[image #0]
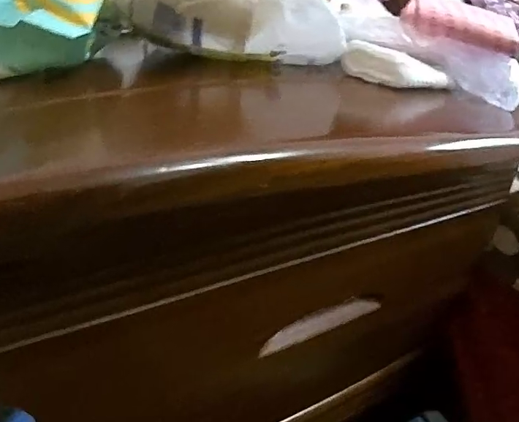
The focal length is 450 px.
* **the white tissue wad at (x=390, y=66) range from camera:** 237 mm
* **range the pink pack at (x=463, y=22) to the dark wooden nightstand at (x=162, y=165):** 238 mm
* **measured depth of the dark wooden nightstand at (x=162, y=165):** 114 mm
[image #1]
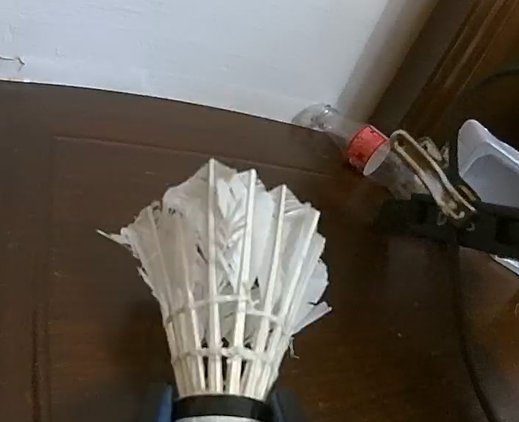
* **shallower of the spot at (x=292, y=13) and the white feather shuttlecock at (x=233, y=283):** the white feather shuttlecock at (x=233, y=283)
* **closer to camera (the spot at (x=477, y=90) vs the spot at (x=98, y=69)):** the spot at (x=98, y=69)
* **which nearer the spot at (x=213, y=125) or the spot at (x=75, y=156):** the spot at (x=75, y=156)
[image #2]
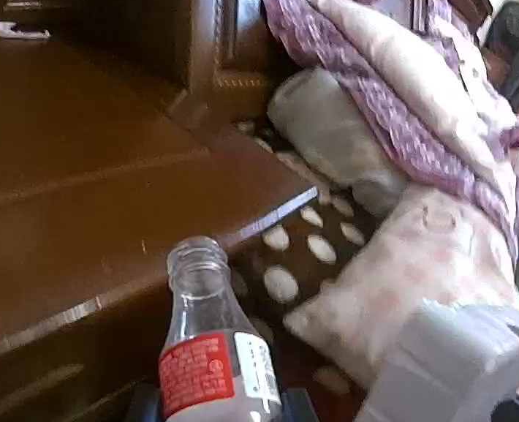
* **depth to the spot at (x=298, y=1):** 515 mm
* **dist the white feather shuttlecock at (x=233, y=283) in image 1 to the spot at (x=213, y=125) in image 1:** 184 mm
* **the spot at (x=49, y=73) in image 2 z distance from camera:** 345 mm
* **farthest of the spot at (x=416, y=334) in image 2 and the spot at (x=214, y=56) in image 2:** the spot at (x=214, y=56) in image 2
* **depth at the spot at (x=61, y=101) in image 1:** 238 mm
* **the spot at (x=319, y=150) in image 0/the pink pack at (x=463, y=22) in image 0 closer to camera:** the spot at (x=319, y=150) in image 0
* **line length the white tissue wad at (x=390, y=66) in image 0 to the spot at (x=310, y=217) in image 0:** 109 mm
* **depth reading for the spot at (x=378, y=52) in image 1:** 309 mm
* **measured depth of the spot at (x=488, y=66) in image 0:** 263 mm
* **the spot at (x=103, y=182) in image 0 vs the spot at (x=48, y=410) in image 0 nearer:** the spot at (x=103, y=182) in image 0
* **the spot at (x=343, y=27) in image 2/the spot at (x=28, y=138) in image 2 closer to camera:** the spot at (x=28, y=138) in image 2
